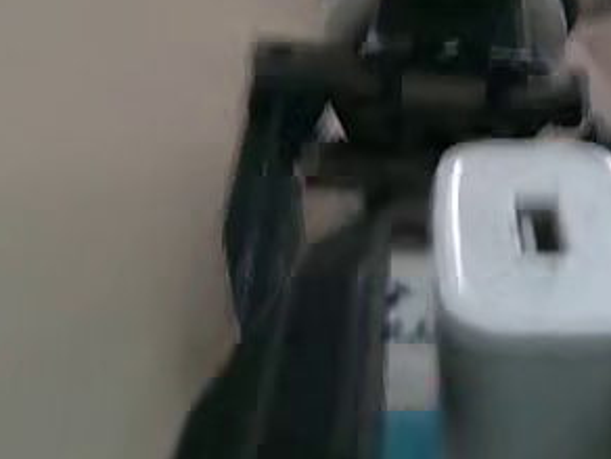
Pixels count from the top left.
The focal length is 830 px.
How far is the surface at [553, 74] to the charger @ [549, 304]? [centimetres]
12.0 centimetres
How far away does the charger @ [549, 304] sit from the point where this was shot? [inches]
3.1 inches
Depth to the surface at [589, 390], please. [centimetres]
7.7 centimetres
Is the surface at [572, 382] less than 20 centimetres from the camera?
Yes
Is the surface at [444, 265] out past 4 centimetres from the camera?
Yes
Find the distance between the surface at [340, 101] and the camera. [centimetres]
18.1 centimetres
